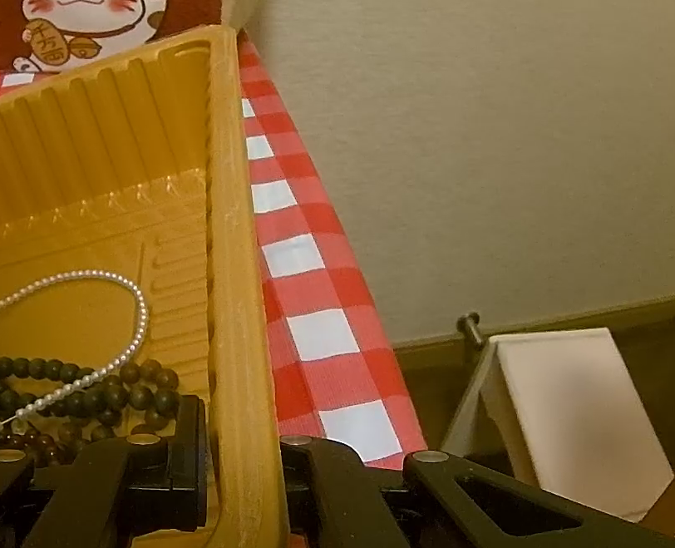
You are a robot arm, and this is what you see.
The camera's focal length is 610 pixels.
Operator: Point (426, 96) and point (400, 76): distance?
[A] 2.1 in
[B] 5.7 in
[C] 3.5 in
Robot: [A]
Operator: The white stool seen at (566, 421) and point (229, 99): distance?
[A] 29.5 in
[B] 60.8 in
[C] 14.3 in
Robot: [A]
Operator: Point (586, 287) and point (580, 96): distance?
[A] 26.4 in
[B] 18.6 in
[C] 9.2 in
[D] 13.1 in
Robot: [B]
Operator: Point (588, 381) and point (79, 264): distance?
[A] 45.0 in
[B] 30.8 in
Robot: [B]
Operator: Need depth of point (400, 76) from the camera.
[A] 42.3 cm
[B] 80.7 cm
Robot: [B]
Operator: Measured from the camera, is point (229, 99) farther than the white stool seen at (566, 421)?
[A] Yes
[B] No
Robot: [B]
